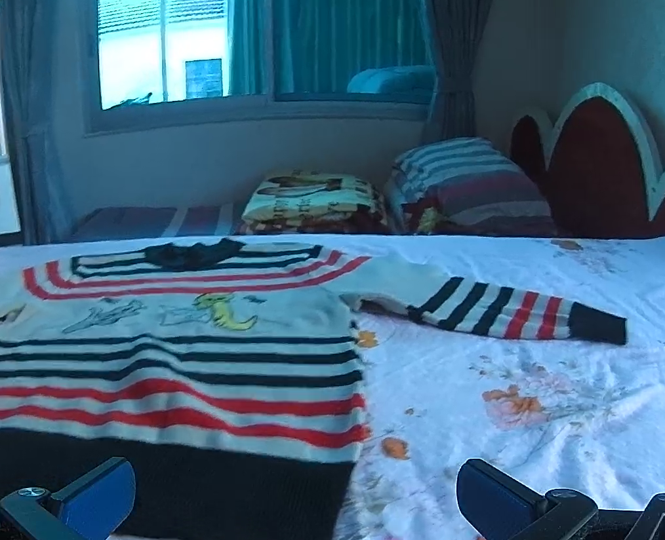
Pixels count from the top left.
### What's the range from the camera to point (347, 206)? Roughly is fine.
159 cm.

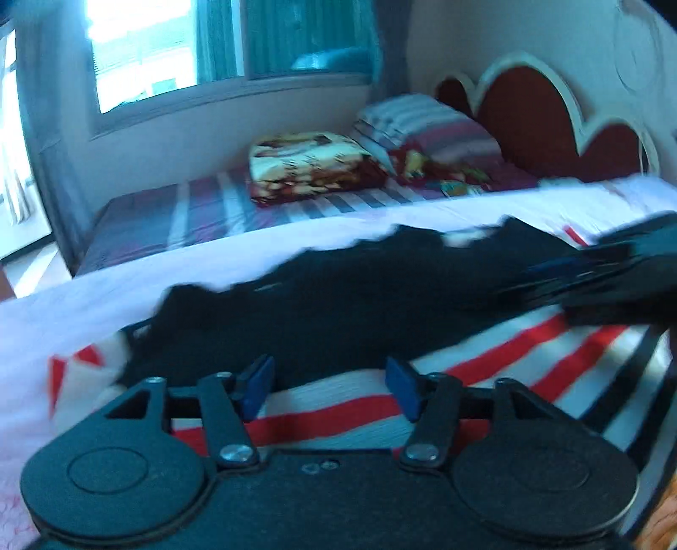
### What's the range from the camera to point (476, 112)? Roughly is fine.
140 cm.

